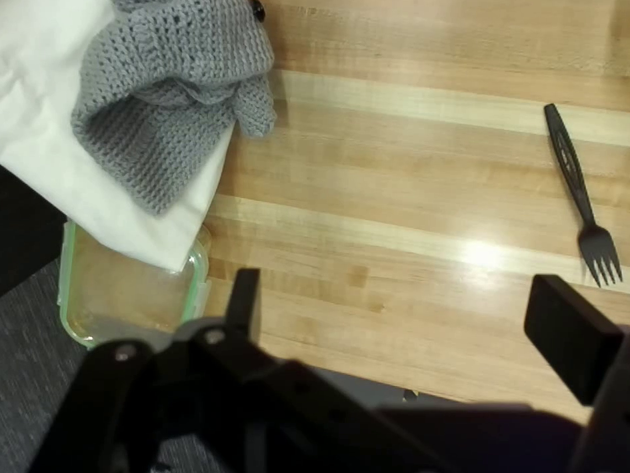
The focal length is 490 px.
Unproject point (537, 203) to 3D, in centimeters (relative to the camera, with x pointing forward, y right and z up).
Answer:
(43.7, 19.6, 2.9)

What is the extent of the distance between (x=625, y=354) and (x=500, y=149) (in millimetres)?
343

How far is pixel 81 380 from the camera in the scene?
95mm

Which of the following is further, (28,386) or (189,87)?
(28,386)

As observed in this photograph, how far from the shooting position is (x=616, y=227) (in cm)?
42.9

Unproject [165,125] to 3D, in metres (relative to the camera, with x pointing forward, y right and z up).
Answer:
(0.418, -0.129, 0.096)

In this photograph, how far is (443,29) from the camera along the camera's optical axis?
0.396 m

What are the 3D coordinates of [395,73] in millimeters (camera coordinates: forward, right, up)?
(420, 69, 140)

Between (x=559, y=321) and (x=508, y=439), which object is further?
(x=559, y=321)

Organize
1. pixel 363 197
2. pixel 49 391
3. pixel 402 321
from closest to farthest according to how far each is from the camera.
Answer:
1. pixel 363 197
2. pixel 402 321
3. pixel 49 391

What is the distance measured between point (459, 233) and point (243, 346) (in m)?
0.390

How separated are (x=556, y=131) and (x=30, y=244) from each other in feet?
2.810

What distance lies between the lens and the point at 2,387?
2591 millimetres

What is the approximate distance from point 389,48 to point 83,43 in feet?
0.784

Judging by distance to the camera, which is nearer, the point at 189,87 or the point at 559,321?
the point at 559,321

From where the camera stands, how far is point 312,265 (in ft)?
1.719

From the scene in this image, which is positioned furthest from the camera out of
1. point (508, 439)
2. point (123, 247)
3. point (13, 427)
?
point (13, 427)

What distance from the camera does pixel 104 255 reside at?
516 mm

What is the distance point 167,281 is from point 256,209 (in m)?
0.119

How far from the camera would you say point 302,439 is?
0.081 metres

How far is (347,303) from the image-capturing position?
53.4 cm

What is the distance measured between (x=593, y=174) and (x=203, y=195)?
1.112 ft

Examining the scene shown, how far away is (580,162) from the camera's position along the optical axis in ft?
1.355
